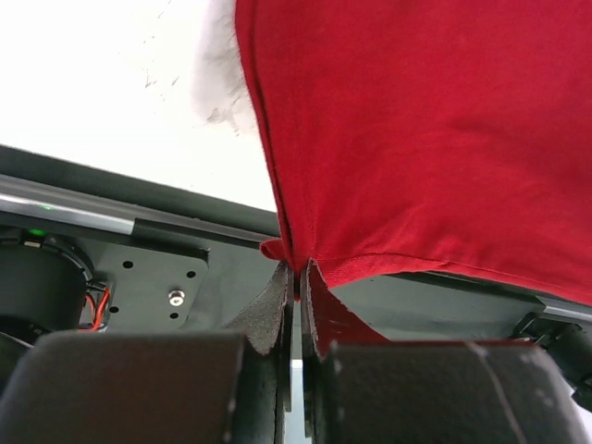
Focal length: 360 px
So how far away from us is pixel (102, 205) in this picture?
(A) 139 millimetres
(B) 89 millimetres
(C) 217 millimetres
C
How far off is pixel (485, 354) from whoever took this picture in mm? No need to be exact.
32 millimetres.
nearer the camera? pixel (536, 154) or pixel (223, 50)
(A) pixel (223, 50)
(B) pixel (536, 154)
A
Which is more close to camera, pixel (506, 213) or pixel (421, 133)?
(A) pixel (506, 213)
(B) pixel (421, 133)
B
Distance of pixel (102, 205) relative to pixel (207, 147)?
(A) 117 millimetres
(B) 186 millimetres
(C) 74 millimetres
(D) 296 millimetres
C
Distance of pixel (207, 147) from the lens?
(A) 333 millimetres
(B) 210 millimetres
B
